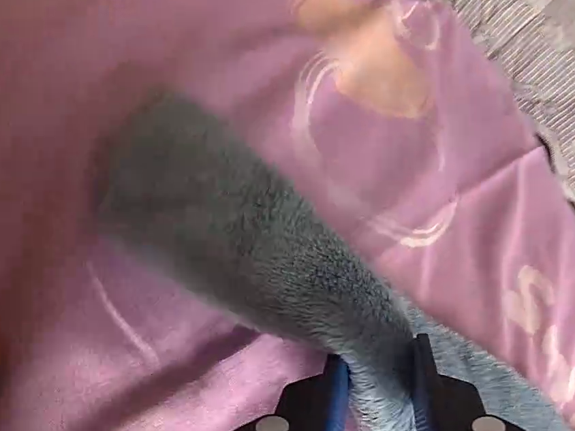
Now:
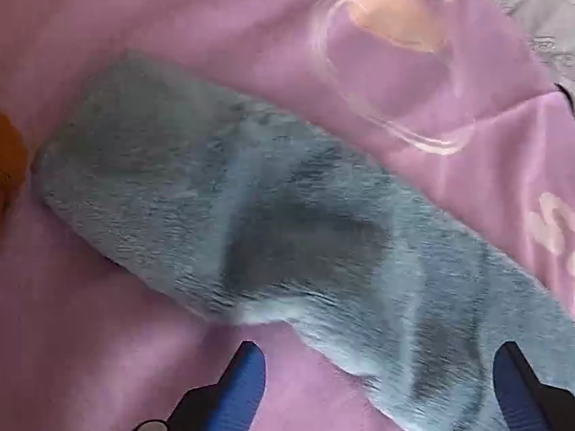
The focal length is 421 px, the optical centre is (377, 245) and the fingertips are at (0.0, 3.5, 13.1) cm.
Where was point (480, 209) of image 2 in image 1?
[462, 301]
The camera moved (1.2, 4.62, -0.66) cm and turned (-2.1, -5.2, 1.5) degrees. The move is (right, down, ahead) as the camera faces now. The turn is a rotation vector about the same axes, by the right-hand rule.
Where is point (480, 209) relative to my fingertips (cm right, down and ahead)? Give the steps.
Match in image 1: (462, 301)
Lens distortion: small
With the camera's turn undone = (462, 301) rotated by (2.1, 5.2, -1.5) degrees = (503, 284)
Parallax in y = 284 - 209 = 75 px
Pixels from centre = 284 - 245 = 39 px
Depth = (focal length × move down - pixels from centre × move ahead) / parallax = (421 × 4.62 - 39 × (-0.66)) / 75 = (1945.02 - (-25.74)) / 75 = 1970.76 / 75 = 26.3 cm
Right of the camera = (x - centre x) × depth / focal length = (480 - 377) × 26.3 / 421 = 6.4 cm
Down from the camera = (y - centre y) × depth / focal length = (209 - 245) × 26.3 / 421 = -2.2 cm
Offset = (right, down, depth) - fingertips = (6.4, -2.2, 26.3) - (0.0, 3.5, 13.1) = (6.4, -5.7, 13.2) cm
Between the fingers? no
